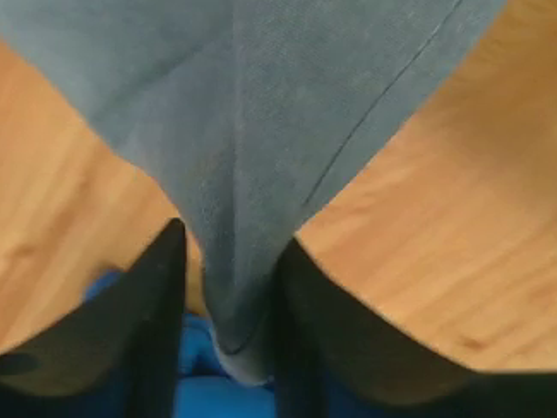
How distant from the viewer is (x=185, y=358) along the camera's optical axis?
0.256m

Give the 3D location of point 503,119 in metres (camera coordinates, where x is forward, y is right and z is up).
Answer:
(0.216, 0.071, 0.029)

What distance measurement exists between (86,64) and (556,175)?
0.164 metres

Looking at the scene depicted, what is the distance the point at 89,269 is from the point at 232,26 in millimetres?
144

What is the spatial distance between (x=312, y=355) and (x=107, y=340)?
2.6 centimetres

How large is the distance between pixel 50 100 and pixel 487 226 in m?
0.169

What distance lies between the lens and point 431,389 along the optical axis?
0.066 meters

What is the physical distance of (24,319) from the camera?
331mm

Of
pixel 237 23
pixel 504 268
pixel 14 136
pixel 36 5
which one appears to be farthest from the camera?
pixel 14 136

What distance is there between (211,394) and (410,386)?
19.7 centimetres

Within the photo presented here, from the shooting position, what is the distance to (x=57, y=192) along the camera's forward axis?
0.279m

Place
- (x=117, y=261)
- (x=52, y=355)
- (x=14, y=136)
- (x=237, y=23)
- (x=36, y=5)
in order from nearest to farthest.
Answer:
1. (x=52, y=355)
2. (x=237, y=23)
3. (x=36, y=5)
4. (x=14, y=136)
5. (x=117, y=261)

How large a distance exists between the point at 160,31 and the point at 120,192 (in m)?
0.079

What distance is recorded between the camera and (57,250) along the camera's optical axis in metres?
0.298

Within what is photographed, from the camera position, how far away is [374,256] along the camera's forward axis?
0.845 feet

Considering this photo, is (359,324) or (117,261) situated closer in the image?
(359,324)

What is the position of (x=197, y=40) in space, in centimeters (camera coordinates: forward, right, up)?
(21.4, -2.6, 5.5)

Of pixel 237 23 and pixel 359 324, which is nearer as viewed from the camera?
pixel 359 324

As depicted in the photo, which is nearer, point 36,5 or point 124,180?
point 36,5

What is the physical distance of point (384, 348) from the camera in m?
0.086

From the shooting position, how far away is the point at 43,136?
0.264 m

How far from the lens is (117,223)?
0.280 m

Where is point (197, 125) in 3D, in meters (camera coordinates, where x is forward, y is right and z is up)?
(0.221, -0.027, 0.028)
